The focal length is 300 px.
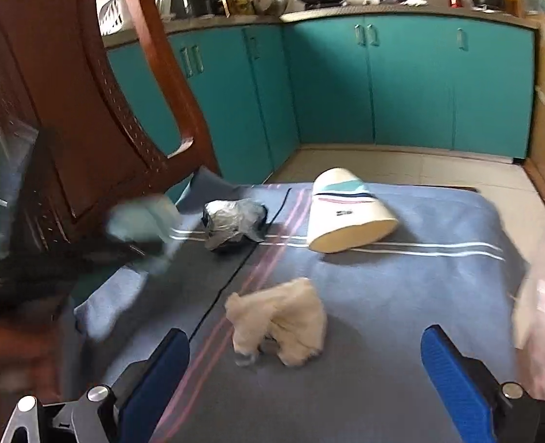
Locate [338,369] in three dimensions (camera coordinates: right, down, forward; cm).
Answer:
(4.5, 10.5, 19.0)

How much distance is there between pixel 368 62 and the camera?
1259 millimetres

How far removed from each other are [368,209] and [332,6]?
1.555 metres

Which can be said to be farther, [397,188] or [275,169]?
[275,169]

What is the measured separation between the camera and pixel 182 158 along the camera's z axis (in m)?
0.414

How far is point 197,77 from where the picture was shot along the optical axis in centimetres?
88.6

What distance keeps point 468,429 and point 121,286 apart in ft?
1.225

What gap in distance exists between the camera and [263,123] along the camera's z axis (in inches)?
51.19

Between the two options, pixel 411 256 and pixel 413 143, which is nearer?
pixel 411 256

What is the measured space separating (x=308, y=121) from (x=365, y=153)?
0.359m

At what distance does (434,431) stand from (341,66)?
1.519 m

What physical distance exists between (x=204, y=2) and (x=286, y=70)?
0.574 metres

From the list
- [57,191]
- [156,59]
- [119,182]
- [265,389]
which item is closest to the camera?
[265,389]

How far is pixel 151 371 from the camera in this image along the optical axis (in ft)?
0.264

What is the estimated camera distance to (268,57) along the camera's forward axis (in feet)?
4.108

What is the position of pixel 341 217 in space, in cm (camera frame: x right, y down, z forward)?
(6.8, -0.5, 28.9)

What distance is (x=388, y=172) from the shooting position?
1316 mm

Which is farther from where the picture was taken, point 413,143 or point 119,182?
point 413,143

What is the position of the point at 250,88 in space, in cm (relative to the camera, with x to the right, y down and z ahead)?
(-10.2, -55.7, 116.8)

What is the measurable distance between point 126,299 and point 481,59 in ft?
5.124

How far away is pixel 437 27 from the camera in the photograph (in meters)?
1.006

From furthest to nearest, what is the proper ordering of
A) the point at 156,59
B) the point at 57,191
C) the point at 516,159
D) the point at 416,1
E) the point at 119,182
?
the point at 516,159, the point at 416,1, the point at 156,59, the point at 119,182, the point at 57,191

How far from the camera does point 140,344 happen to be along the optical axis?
25.3cm
